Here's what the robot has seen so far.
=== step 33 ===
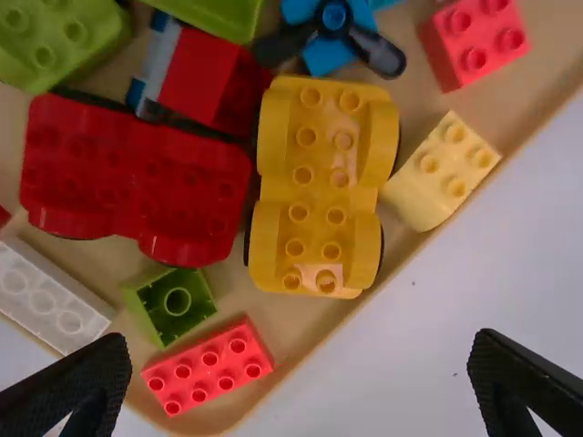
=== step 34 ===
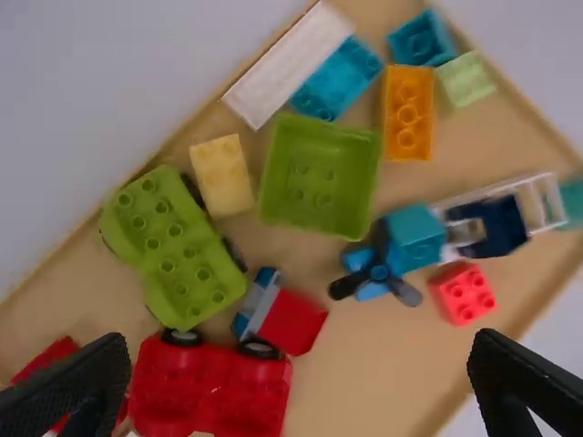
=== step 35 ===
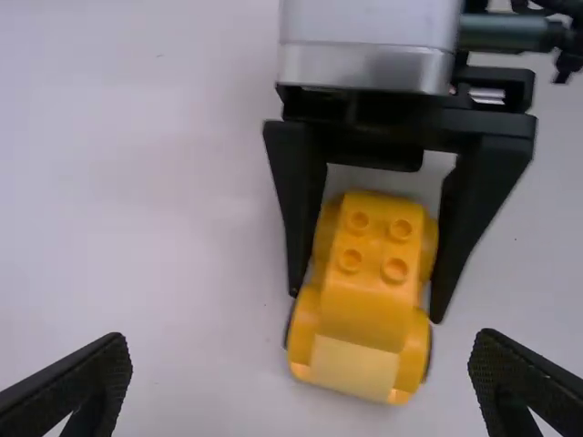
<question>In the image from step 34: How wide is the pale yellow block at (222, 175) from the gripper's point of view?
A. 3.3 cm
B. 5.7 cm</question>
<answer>A.</answer>
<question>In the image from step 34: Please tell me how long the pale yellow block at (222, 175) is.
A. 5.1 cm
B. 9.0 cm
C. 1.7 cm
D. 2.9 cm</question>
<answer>A.</answer>
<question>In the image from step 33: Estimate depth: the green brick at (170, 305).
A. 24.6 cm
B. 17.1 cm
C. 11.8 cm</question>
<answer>B.</answer>
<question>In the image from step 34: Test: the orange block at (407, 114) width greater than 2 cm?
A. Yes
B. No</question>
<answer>A.</answer>
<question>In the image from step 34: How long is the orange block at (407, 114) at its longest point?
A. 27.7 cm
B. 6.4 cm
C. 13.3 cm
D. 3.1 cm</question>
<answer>B.</answer>
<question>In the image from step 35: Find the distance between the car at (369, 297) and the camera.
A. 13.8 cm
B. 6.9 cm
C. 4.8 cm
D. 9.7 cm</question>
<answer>A.</answer>
